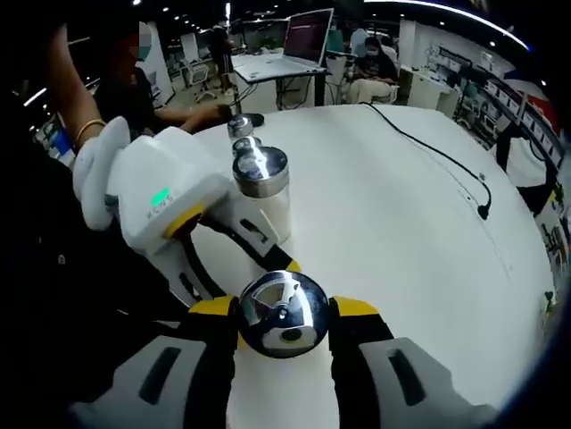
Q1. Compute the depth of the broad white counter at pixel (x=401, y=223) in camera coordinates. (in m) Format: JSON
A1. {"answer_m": 0.261}

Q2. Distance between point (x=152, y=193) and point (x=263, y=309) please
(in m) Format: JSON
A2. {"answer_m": 0.084}

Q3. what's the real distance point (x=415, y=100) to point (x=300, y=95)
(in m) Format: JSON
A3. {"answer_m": 2.061}

